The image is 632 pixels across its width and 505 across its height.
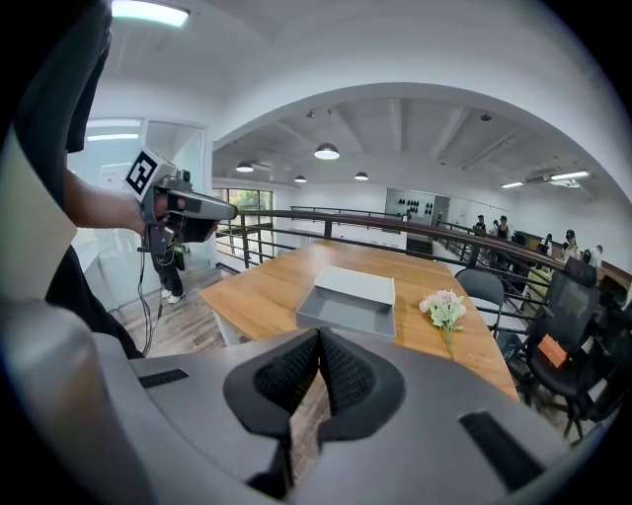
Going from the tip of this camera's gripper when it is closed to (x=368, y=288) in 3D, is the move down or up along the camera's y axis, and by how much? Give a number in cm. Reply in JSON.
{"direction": "down", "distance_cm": 6.2}

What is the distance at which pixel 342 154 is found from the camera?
20.770 feet

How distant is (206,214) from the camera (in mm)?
191

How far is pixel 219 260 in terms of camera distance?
2.57m

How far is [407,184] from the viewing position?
5922 millimetres

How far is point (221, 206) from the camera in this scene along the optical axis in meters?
0.20

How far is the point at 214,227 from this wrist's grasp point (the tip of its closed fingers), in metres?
0.24

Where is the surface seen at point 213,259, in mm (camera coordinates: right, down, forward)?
(-1955, 131, 2458)

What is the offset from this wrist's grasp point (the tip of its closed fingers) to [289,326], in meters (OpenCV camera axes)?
(-0.073, 0.153, 0.279)

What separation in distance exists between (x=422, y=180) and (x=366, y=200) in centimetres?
276.6

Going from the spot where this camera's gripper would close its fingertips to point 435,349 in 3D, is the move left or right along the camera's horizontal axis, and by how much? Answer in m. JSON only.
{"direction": "right", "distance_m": 0.325}

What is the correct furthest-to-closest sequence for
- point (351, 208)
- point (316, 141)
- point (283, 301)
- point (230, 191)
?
point (351, 208) > point (230, 191) > point (316, 141) > point (283, 301)

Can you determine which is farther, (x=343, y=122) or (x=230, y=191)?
(x=230, y=191)

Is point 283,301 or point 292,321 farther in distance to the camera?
point 283,301

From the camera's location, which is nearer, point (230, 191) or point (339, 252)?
point (339, 252)

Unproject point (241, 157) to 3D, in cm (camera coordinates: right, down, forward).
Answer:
(-295.0, -366.1, 477.8)

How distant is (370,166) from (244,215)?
649.5 cm

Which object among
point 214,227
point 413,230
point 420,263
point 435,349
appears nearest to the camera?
point 214,227

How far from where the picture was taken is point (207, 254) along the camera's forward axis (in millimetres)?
2388

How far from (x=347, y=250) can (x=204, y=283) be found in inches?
86.82

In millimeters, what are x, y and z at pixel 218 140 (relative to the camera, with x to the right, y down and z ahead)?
(-1702, -1919, 1910)

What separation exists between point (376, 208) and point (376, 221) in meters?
6.45

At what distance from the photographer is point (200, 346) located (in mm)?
977

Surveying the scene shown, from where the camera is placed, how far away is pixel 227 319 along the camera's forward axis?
0.39 metres

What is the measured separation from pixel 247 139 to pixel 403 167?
21.414ft

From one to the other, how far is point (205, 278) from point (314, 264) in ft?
7.40

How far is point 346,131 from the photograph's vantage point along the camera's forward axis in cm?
428.2
